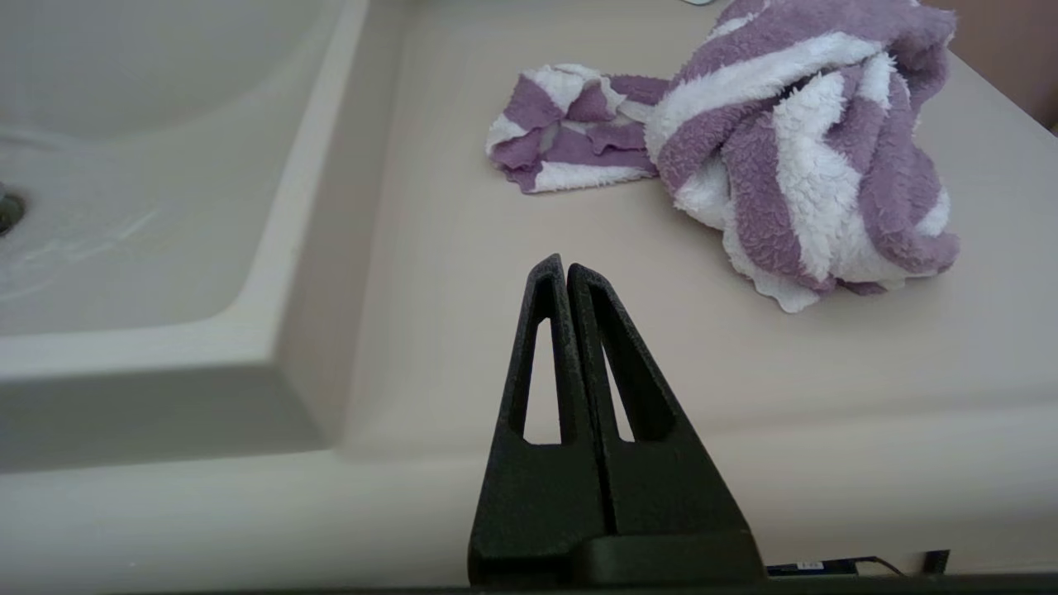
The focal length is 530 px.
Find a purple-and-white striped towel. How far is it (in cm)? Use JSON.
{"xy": [773, 135], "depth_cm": 20.0}
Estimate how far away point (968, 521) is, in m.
0.180
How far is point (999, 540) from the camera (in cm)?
18.4
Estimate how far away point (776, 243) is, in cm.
20.1
